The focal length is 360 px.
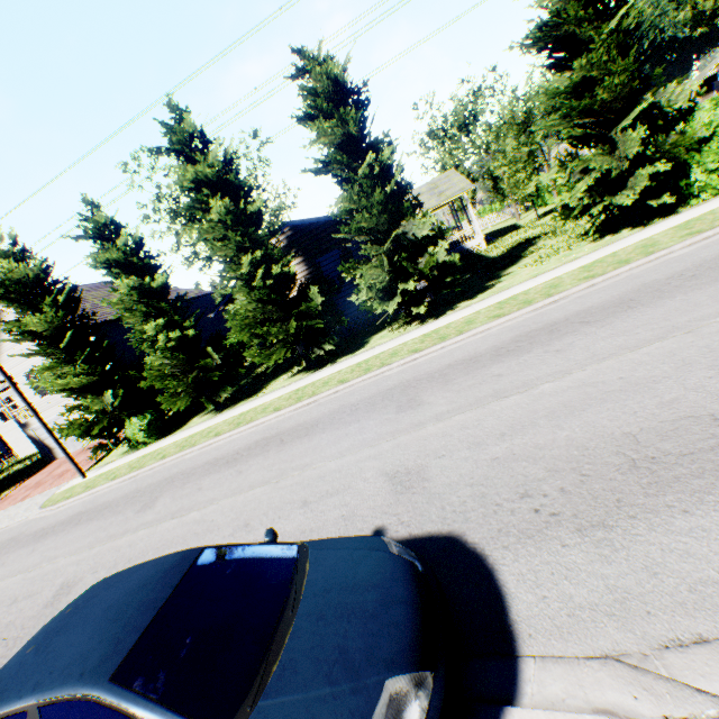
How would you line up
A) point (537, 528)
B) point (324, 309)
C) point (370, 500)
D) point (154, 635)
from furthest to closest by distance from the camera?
1. point (324, 309)
2. point (370, 500)
3. point (537, 528)
4. point (154, 635)

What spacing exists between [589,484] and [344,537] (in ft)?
9.21

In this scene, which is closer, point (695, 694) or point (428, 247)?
point (695, 694)

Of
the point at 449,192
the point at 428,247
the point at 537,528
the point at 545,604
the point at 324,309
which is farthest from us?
the point at 449,192

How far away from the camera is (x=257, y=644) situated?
2.70 meters

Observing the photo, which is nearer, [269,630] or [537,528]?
[269,630]

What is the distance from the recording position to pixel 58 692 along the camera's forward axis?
2527 millimetres

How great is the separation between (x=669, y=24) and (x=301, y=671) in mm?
103091

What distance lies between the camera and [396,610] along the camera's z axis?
2717 mm

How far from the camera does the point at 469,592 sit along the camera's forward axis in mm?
3570

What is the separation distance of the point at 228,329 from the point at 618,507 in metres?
38.2

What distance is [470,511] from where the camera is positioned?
4.52m

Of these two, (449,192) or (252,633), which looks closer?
(252,633)

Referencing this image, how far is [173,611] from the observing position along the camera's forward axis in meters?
2.94

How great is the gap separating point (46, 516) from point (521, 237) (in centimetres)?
2951

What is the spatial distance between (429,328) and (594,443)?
29.4 ft

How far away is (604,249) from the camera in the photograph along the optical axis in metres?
12.1

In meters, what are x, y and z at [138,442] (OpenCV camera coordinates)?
(-12.02, 4.50, 19.58)

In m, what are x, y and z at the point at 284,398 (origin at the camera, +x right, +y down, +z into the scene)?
(-2.86, 1.48, 13.76)

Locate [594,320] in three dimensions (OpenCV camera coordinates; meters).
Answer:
(5.11, -0.84, 7.80)

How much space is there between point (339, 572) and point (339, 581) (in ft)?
0.33

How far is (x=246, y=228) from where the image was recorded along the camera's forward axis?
14266 mm

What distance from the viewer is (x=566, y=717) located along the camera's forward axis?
2.39 meters
